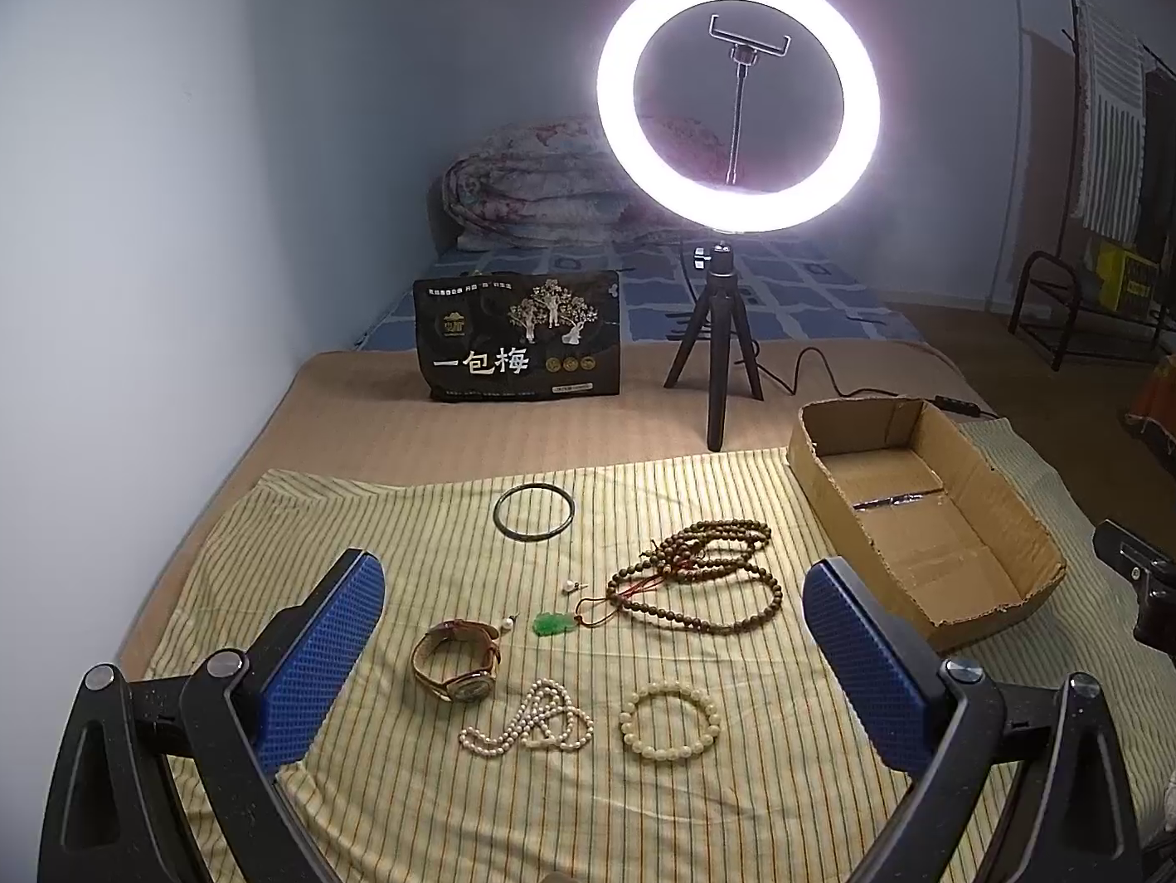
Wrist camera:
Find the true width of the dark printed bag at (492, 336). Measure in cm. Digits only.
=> 15
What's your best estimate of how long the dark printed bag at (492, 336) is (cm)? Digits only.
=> 23
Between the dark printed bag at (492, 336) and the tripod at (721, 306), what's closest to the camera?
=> tripod
